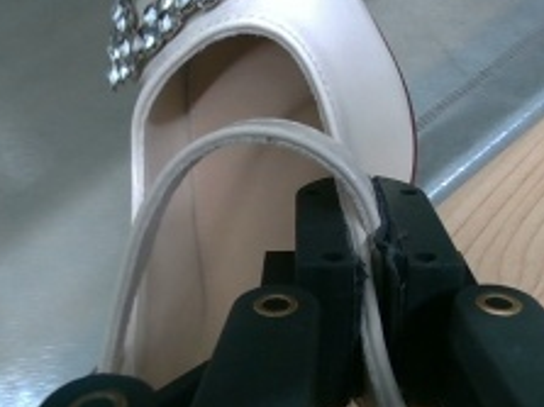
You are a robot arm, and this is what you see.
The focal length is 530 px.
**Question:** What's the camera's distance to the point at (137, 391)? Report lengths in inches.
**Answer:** Roughly 2.5 inches.

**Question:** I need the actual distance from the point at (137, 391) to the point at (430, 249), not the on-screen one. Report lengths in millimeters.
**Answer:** That's roughly 50 millimeters.

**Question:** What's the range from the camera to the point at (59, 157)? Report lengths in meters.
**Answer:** Estimated at 0.209 meters.

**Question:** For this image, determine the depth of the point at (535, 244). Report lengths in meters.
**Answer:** The camera is 0.171 meters from the point at (535, 244).

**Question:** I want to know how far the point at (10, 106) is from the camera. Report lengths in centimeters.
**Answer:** Roughly 22.2 centimeters.

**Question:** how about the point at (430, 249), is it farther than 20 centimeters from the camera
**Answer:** nope

